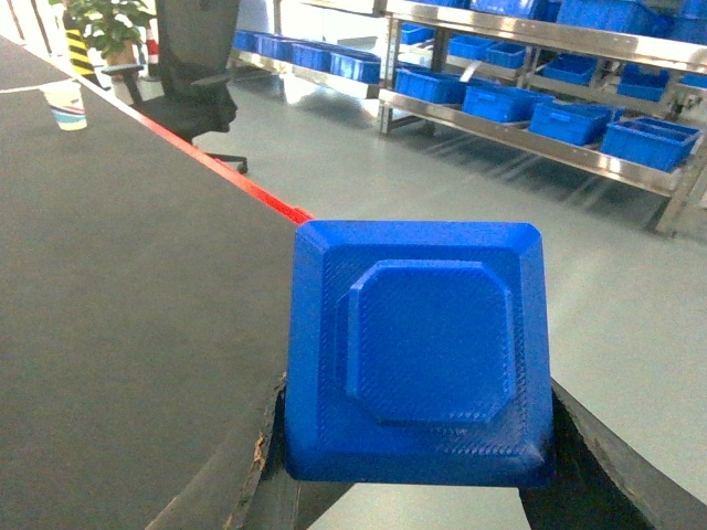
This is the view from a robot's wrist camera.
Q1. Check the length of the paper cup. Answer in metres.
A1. 0.100 meters

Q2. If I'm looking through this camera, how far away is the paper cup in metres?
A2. 0.966 meters

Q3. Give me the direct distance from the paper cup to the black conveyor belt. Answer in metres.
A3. 0.649 meters

